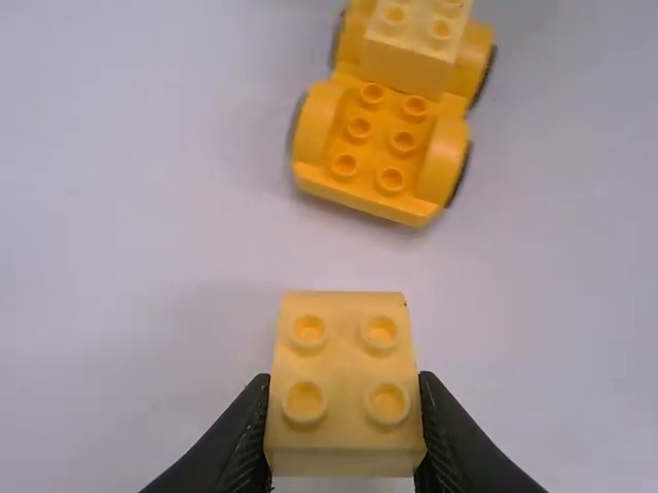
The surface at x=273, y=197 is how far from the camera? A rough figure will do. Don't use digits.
fifteen centimetres
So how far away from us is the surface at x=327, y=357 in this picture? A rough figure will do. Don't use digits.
nine centimetres
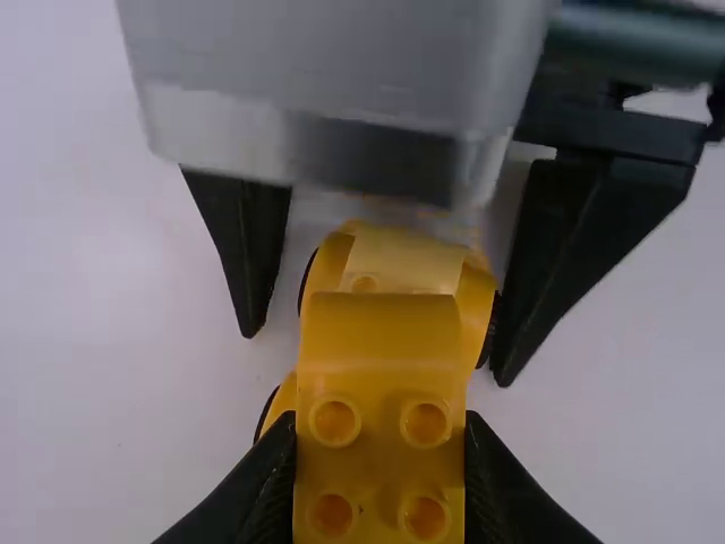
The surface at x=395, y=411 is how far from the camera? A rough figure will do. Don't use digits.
eight centimetres
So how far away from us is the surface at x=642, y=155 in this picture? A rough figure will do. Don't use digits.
ten centimetres
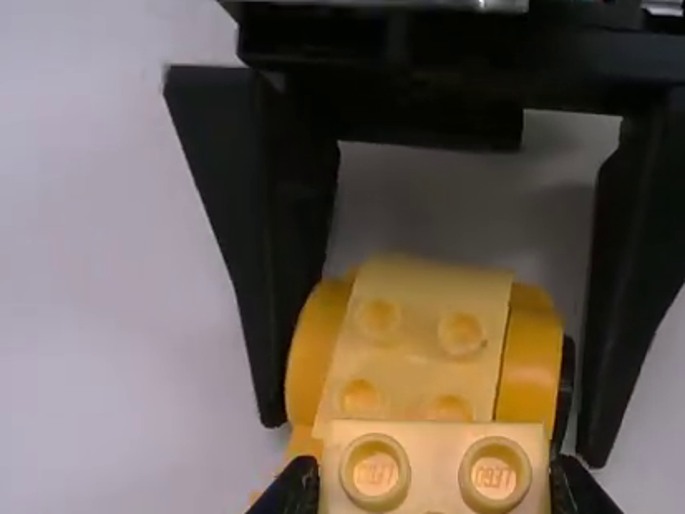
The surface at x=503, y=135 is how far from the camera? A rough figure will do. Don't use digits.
sixteen centimetres
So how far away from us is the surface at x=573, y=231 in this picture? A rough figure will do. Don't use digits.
seventeen centimetres
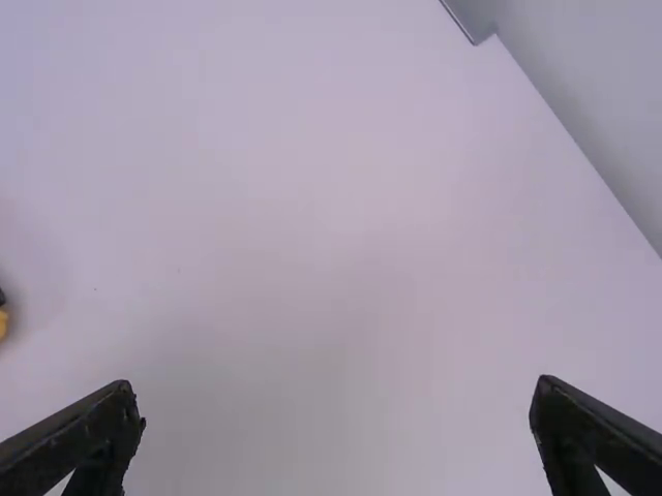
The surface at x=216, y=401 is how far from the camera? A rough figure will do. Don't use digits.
nineteen centimetres
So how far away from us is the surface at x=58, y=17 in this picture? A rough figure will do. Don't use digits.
twenty centimetres
